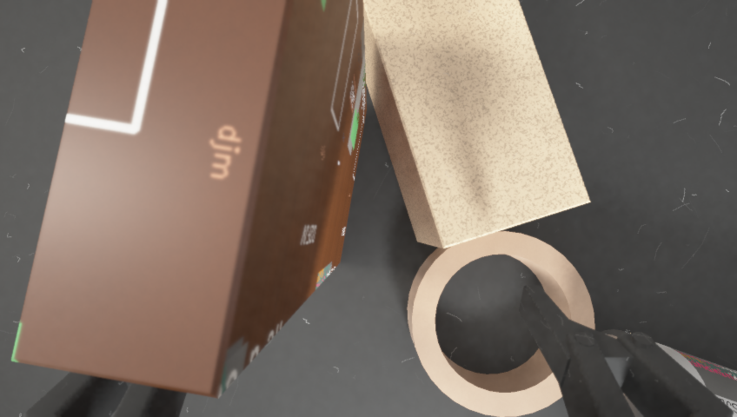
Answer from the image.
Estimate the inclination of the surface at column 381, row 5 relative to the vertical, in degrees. Approximately 90 degrees
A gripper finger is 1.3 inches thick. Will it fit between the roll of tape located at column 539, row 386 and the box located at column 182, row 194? Yep
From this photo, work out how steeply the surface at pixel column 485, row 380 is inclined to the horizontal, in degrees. Approximately 90 degrees
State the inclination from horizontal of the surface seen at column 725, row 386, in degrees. Approximately 51 degrees
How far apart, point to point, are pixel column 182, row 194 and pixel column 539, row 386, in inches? Approximately 8.3 inches
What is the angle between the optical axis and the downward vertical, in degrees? Approximately 3 degrees
